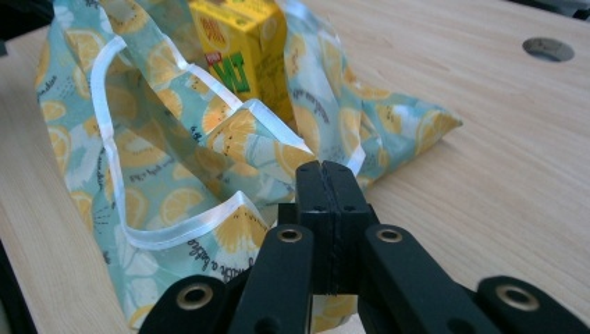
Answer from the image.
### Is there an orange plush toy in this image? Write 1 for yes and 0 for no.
0

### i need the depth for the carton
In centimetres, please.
21.4 cm.

